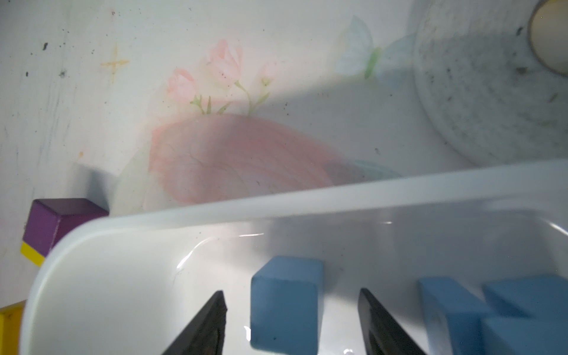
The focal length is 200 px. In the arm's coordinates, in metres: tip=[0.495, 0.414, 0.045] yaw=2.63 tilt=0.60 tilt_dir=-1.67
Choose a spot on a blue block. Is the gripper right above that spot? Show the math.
Blue block: at (285, 304)
Spot straight below the gripper: (288, 298)
Error right in the image ≈ 0.003 m
Error up in the image ≈ 0.004 m
Image right, in the arm's axes = (cos(yaw), sin(yaw)) = (cos(2.63), sin(2.63)) = (-0.872, 0.490)
Image up, in the arm's axes = (-sin(yaw), cos(yaw)) = (-0.490, -0.872)
Move = error right * image right + error up * image up = 0.003 * (-0.872, 0.490) + 0.004 * (-0.490, -0.872) = (-0.005, -0.002) m
Target = tip + move = (0.495, 0.414) + (-0.005, -0.002) = (0.490, 0.412) m
Length of the move = sqrt((-0.005)^2 + (-0.002)^2) = 0.005 m
Lined up (within 0.02 m)? 0.005 < 0.02, so yes
